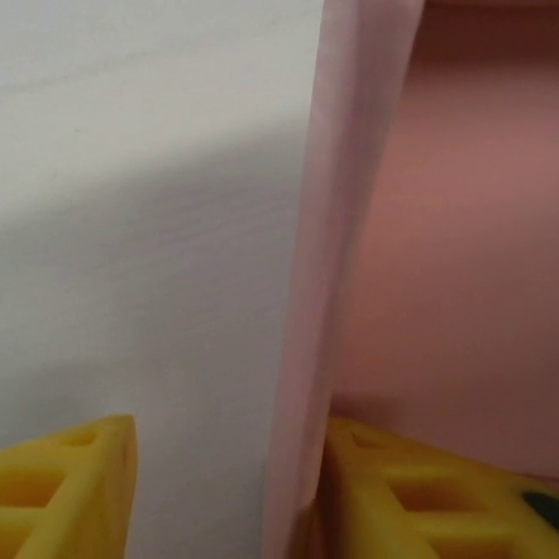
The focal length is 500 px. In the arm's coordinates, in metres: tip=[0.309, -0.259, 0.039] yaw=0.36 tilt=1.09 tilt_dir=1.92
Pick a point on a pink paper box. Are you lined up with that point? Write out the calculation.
Pink paper box: at (457, 315)
Going straight down, the gripper lands at: (223, 472)
Gap right in the image ~ 0.057 m
Gap up in the image ~ 0.033 m
Image right, in the arm's axes = (cos(yaw), sin(yaw)) = (cos(0.36), sin(0.36)) = (0.936, 0.352)
Image up, in the arm's axes = (-sin(yaw), cos(yaw)) = (-0.352, 0.936)
Move = gap right * image right + gap up * image up = 0.057 * (0.936, 0.352) + 0.033 * (-0.352, 0.936) = (0.042, 0.051) m
Goal = tip + move = (0.309, -0.259) + (0.042, 0.051) = (0.351, -0.208) m
Length of the move = sqrt(0.042**2 + 0.051**2) = 0.066 m
Lined up (within 0.02 m)? 0.066 >= 0.02, so no
